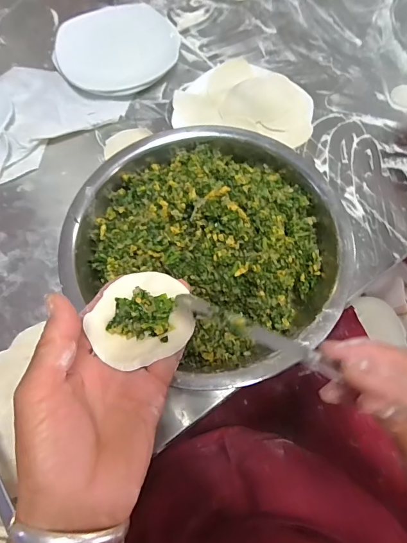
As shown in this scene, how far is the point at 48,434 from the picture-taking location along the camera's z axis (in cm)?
18.6

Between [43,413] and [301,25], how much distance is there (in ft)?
2.298

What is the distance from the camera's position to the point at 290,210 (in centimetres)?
39.6

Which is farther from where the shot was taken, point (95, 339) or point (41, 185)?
point (41, 185)

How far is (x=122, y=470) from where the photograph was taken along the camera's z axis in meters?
0.195

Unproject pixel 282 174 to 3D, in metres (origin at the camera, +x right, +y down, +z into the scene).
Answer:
(0.092, -0.113, 0.434)

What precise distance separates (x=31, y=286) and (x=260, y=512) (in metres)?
0.356

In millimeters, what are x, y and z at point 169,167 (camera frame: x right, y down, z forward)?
(-37, -113, 405)

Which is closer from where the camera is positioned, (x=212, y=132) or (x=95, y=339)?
(x=95, y=339)

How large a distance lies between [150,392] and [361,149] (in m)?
0.456

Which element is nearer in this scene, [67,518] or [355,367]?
[67,518]

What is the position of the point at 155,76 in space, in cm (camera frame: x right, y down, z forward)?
(-7.4, -30.3, 57.5)

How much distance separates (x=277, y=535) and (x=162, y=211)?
0.322 m

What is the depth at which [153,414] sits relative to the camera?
0.743 ft

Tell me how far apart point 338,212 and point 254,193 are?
9.1 cm

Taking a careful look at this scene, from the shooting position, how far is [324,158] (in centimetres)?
51.5

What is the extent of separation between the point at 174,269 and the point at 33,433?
209 mm

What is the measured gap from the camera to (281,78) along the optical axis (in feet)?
1.740

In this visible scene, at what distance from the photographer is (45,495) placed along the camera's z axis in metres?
0.177

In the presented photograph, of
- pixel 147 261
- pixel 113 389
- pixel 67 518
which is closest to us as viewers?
pixel 67 518

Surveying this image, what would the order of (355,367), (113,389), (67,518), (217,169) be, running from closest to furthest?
(67,518) → (355,367) → (113,389) → (217,169)

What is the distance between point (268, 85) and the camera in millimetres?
521

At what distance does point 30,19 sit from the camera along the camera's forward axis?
25.57 inches
